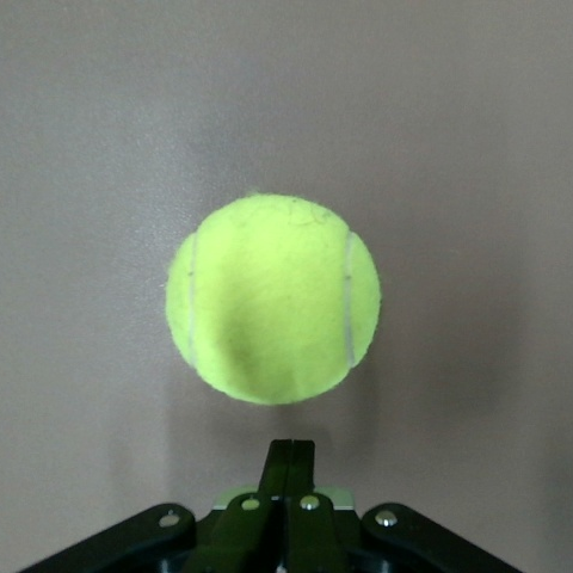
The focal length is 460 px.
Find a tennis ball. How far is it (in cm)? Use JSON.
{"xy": [272, 289], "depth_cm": 12.5}
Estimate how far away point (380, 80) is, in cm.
17.7
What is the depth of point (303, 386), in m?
0.135
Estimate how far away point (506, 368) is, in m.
0.186
